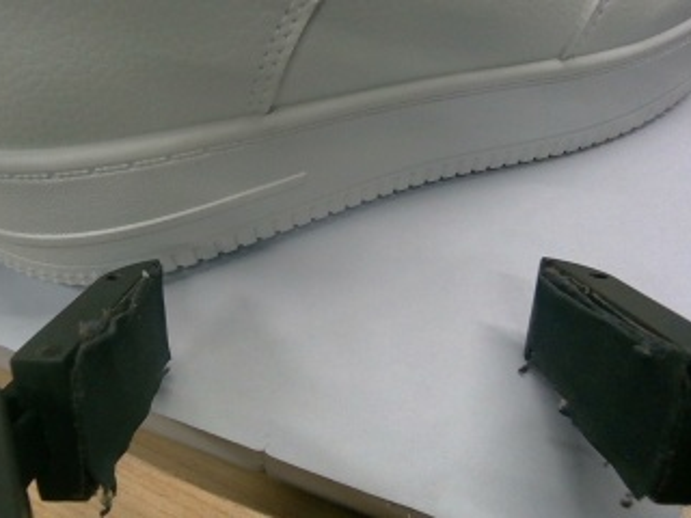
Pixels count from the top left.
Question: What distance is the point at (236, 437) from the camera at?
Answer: 9.6 cm or so.

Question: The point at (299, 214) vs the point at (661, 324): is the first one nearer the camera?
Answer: no

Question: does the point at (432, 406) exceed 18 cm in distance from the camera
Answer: no

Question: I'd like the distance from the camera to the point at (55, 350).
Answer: Close to 5.9 cm.

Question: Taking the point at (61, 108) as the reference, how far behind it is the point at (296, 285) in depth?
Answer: Looks like 4.1 cm.

